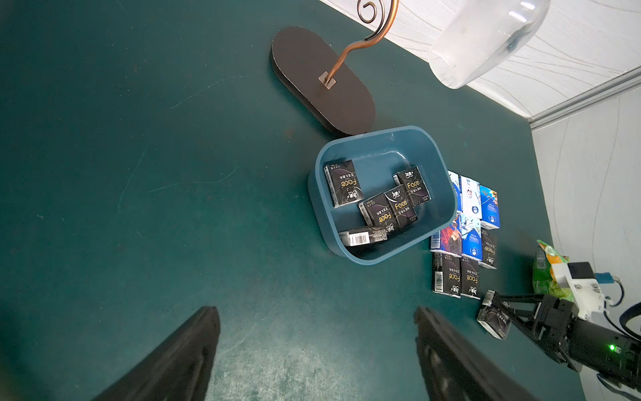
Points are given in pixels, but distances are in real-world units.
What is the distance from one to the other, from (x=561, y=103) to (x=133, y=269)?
39.60 inches

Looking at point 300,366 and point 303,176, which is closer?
point 300,366

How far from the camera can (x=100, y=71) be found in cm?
27.9

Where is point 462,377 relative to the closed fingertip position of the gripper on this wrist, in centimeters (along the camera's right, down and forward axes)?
(4.6, 0.3, -2.5)

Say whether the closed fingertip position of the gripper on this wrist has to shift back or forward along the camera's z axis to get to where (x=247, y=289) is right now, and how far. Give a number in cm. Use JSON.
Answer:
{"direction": "forward", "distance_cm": 18.8}

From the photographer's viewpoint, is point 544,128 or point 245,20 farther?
point 544,128

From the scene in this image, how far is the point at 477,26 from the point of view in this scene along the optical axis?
0.227 meters

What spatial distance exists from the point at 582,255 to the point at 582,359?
0.379m

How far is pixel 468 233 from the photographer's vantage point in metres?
0.423

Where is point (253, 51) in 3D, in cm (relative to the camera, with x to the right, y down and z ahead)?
(-10.5, -21.9, 36.4)

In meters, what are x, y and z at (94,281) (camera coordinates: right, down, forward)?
(-0.233, 0.084, 0.233)

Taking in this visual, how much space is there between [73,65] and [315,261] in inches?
14.92

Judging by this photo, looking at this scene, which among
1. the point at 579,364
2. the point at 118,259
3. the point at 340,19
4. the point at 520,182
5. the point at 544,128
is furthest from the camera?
the point at 544,128

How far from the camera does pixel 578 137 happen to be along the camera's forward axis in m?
0.582

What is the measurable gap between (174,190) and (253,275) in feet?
0.457

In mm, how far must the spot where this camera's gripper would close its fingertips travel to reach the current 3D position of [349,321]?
258

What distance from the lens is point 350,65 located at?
0.437 m

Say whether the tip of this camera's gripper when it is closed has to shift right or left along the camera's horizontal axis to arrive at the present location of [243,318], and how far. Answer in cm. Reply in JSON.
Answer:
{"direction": "left", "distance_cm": 9.1}

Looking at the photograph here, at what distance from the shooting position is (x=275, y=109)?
35.6 cm

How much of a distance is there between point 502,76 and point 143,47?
75.5 centimetres

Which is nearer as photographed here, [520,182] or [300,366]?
[300,366]

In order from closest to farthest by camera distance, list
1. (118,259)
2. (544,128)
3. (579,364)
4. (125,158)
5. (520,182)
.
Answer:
(118,259) → (125,158) → (579,364) → (520,182) → (544,128)

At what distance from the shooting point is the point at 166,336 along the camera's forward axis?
244 millimetres

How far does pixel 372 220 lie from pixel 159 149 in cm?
31.1

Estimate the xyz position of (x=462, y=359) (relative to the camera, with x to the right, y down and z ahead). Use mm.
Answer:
(46, 48, 71)

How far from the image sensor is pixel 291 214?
327 mm

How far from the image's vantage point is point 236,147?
320mm
